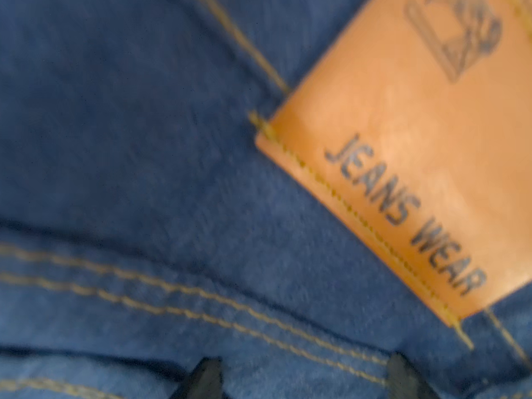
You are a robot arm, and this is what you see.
**What's the camera depth reading for the denim at (109, 246), in inches? Leave out the unit.**
3.1

**Relative to my fingertips, how far to the side is the denim at (109, 246), in inches?**
left 2.0

